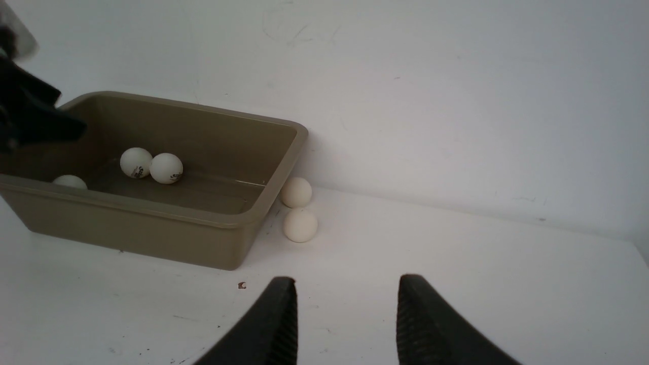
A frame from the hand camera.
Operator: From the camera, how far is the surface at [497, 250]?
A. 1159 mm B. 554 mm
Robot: B
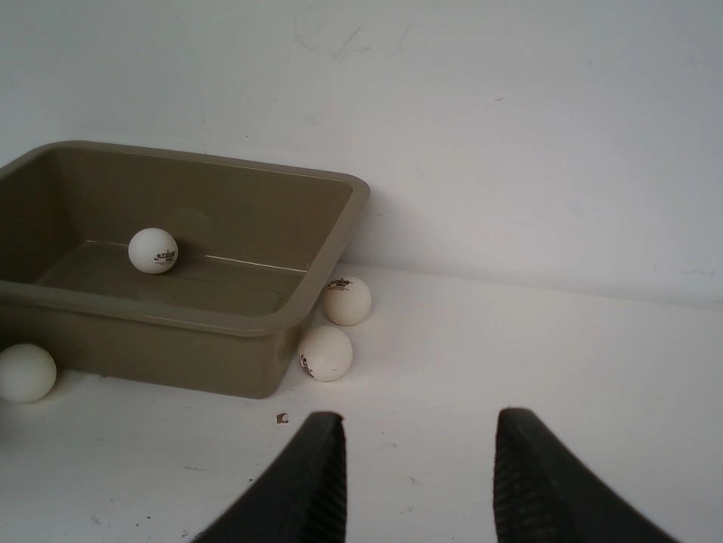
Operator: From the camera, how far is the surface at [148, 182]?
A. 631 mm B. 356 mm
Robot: A
